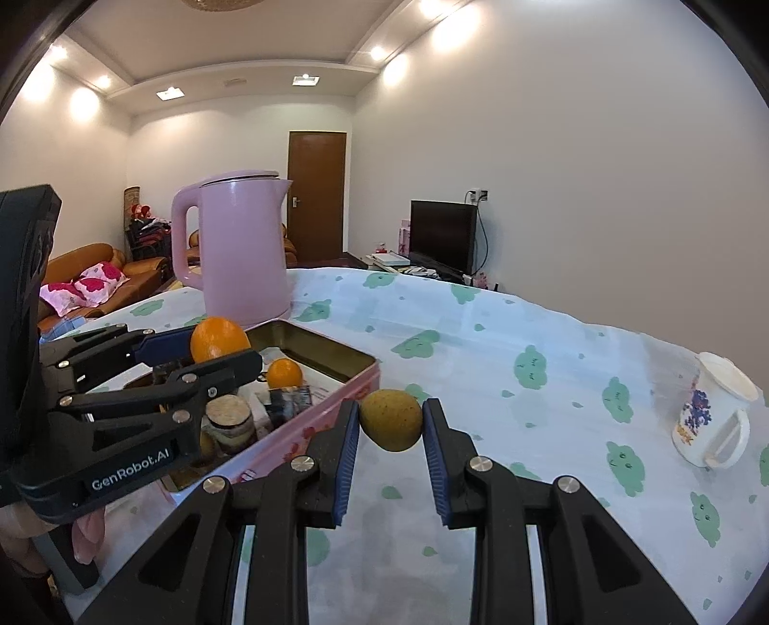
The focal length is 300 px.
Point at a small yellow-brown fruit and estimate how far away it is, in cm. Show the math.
Location: (390, 415)
Edges: (391, 389), (391, 451)
Size in pixels = 451 − 389 = 62 px
Actual size ≈ 2.5 cm
Depth = focal length × actual size ÷ size in pixels = 300 × 2.5 ÷ 62 = 12.1 cm
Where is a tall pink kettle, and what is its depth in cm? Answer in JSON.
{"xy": [244, 281], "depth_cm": 36.6}
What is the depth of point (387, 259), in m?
2.354
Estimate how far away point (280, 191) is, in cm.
36.4
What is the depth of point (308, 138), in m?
3.574
